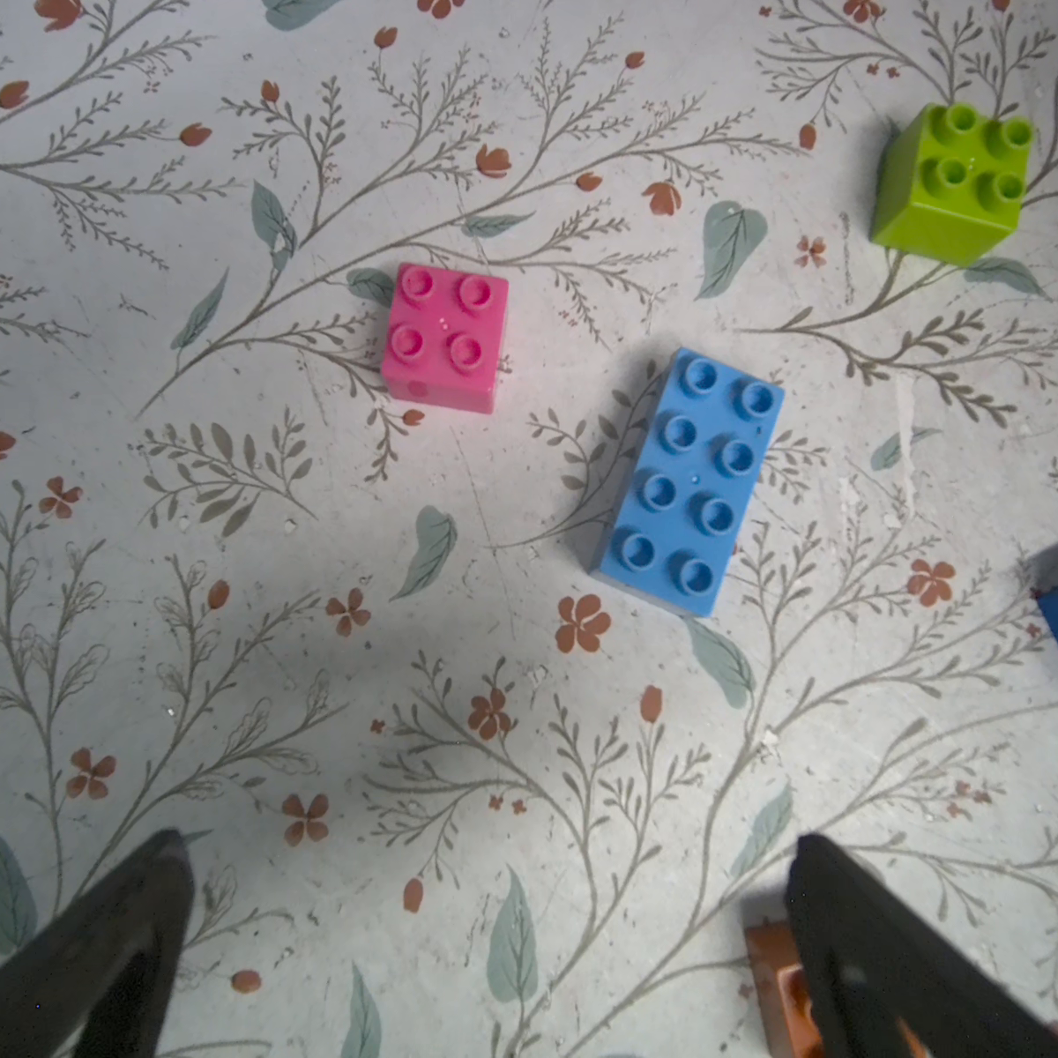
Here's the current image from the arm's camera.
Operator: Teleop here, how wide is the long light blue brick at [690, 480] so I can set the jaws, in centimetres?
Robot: 3.2 centimetres
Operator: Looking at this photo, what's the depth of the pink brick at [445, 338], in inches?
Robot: 6.5 inches
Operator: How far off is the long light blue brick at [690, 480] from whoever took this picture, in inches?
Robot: 6.3 inches
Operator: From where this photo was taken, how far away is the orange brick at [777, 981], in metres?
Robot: 0.147 metres
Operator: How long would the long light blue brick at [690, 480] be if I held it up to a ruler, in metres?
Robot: 0.064 metres
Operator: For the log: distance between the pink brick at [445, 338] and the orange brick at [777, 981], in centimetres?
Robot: 17.6 centimetres
